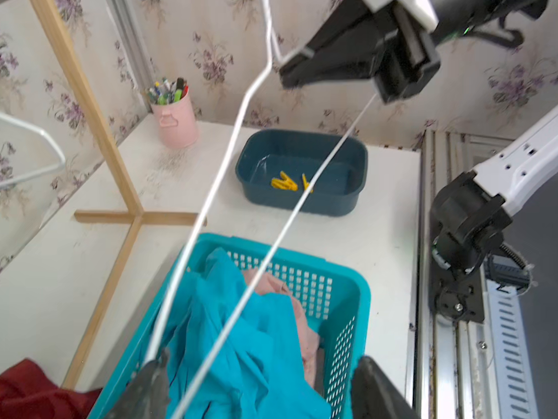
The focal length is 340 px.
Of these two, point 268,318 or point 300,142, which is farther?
point 300,142

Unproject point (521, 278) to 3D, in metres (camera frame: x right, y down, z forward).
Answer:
(0.367, 0.096, 0.546)

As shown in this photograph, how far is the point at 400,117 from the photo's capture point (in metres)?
0.785

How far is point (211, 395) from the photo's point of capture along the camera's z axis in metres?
0.328

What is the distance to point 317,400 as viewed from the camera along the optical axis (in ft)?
1.252

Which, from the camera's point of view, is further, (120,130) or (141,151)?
(120,130)

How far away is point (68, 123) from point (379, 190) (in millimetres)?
690

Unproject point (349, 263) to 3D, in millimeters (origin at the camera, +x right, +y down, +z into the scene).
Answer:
(116, 82, 585)

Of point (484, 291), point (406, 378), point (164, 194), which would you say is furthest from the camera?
point (164, 194)

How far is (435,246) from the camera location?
1.879ft

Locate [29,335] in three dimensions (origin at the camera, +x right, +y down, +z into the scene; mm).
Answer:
(-398, 186, 531)

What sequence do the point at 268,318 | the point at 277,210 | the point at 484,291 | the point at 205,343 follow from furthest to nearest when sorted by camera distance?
the point at 277,210, the point at 484,291, the point at 268,318, the point at 205,343

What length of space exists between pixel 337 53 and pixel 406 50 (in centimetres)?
4.7

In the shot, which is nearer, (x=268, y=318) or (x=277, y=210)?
(x=268, y=318)

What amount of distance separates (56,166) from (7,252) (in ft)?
0.607

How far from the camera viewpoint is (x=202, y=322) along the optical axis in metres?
0.328

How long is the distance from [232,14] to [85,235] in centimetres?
53.9

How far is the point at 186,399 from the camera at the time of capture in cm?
32.5

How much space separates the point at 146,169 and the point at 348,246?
478 millimetres

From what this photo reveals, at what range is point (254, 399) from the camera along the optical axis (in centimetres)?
34.3

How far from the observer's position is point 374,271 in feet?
1.878

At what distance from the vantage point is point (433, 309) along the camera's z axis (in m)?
0.526

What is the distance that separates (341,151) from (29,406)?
0.627 m
